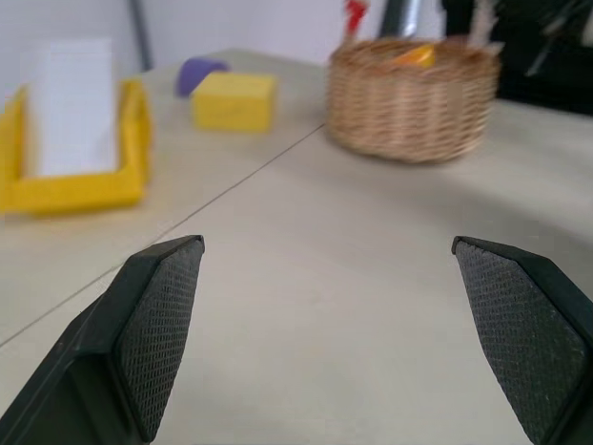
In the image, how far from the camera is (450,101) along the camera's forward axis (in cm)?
39.6

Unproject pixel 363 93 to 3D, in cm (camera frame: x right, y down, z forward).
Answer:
(7.3, -14.1, 41.1)

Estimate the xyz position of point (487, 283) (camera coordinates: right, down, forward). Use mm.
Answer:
(44, 14, 87)

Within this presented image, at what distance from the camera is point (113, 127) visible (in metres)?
0.389

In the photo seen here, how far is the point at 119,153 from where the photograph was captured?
378mm

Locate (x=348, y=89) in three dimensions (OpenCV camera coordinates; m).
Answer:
(0.058, -0.150, 0.424)

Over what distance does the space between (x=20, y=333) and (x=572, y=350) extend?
308 millimetres

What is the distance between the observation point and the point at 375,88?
40.2 cm

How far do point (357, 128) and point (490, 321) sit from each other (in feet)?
1.223

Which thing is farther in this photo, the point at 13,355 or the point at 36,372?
the point at 13,355

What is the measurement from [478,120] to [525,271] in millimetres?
409

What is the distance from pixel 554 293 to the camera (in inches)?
2.65

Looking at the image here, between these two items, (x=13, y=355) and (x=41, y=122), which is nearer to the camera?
(x=13, y=355)

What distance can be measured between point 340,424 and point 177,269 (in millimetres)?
155

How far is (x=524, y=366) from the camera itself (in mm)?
73

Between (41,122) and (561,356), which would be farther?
(41,122)

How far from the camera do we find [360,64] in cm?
41.2

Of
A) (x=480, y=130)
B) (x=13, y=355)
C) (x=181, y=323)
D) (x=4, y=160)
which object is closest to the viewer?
(x=181, y=323)

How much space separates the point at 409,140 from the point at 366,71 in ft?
0.290

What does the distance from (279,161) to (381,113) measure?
127mm

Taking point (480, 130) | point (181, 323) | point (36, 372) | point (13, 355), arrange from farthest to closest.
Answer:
1. point (480, 130)
2. point (13, 355)
3. point (181, 323)
4. point (36, 372)

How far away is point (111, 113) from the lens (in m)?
0.395

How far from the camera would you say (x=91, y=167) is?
36.4cm
